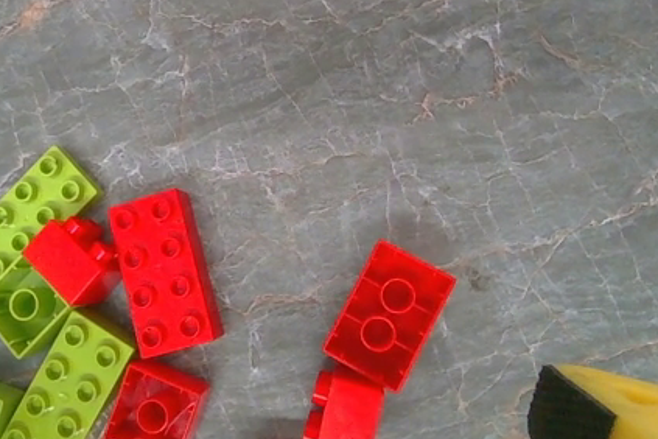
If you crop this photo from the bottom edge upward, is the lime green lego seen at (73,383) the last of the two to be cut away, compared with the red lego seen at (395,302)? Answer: no
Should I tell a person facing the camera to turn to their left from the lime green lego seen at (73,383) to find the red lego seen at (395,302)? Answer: yes
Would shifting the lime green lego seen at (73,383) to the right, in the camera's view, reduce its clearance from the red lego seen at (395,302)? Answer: yes
